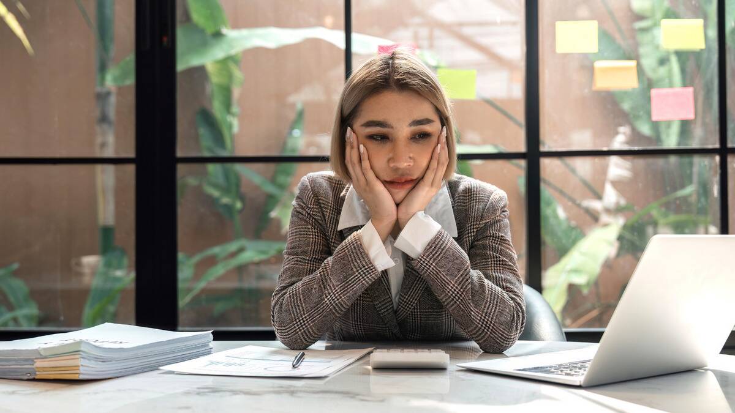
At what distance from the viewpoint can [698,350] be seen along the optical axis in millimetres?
1107

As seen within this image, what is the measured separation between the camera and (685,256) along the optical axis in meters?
0.93

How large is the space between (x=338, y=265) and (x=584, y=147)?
5.36 ft

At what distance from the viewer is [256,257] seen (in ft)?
9.47

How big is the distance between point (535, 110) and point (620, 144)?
0.37 meters

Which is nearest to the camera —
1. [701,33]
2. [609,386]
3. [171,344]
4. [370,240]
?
[609,386]

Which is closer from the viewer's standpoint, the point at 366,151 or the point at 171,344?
the point at 171,344

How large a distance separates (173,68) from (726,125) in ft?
7.08

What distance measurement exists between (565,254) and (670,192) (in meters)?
0.48

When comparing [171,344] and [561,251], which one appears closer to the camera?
[171,344]

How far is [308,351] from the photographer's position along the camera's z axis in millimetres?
1360

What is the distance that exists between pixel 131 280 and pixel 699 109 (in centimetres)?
234

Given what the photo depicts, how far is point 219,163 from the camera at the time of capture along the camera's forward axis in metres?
2.87

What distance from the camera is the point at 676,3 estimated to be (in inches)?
110

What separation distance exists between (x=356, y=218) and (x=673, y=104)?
167 centimetres

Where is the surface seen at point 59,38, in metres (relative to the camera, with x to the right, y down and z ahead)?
(-1.25, -0.68, 2.89)

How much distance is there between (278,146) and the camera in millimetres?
2873

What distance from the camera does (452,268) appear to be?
1.50 meters

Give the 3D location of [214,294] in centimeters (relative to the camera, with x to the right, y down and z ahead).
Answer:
(-62, 36, 290)

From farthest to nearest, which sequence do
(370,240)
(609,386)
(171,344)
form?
(370,240) > (171,344) > (609,386)

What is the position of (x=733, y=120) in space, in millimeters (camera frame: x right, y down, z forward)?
(1418, -332, 2766)

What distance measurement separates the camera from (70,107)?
9.47 feet

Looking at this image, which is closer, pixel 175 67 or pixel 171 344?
pixel 171 344
